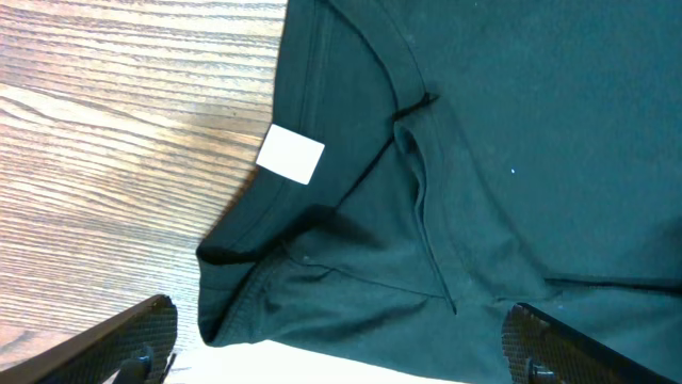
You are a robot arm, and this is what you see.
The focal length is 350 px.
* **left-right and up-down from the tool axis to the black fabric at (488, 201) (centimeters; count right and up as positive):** 10, -4
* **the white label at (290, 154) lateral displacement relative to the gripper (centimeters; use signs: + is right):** -3
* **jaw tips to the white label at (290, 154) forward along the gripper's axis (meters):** 0.13
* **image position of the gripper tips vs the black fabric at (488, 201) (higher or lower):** lower
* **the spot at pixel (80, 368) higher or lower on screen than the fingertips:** lower
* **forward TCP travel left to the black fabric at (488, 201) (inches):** 6
